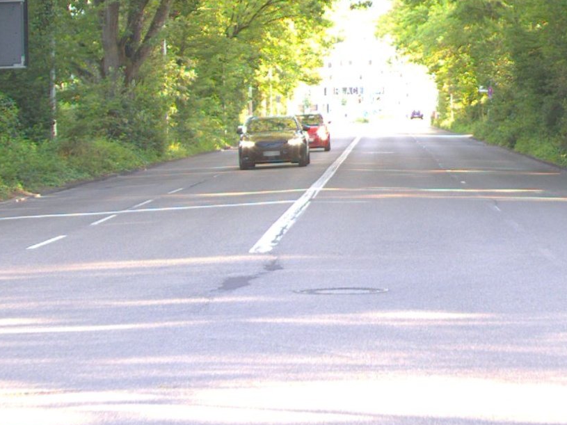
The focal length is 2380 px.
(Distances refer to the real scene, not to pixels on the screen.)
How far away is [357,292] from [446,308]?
193 centimetres

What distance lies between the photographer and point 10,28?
5478cm

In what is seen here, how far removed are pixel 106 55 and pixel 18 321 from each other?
5243cm

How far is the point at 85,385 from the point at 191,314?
14.2ft

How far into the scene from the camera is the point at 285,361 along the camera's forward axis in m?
14.6

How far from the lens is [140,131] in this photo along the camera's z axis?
78500 mm

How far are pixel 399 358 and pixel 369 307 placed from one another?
3.65m

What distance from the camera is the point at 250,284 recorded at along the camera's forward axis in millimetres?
20923

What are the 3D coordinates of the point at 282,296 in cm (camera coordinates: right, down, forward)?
(-1, 67, 1923)

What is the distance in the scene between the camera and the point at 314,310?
708 inches

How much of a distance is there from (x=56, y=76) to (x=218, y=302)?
42812mm

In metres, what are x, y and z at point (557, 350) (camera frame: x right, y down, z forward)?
(1.73, 0.86, 15.04)

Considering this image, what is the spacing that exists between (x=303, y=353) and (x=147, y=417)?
2930 mm

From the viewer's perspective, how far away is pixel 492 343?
51.2ft

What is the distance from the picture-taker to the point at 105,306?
19.2 m

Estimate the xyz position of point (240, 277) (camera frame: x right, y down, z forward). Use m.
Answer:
(-0.40, 0.59, 21.98)

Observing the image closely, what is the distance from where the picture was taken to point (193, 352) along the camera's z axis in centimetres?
1534

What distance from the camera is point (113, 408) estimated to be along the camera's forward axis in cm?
1272
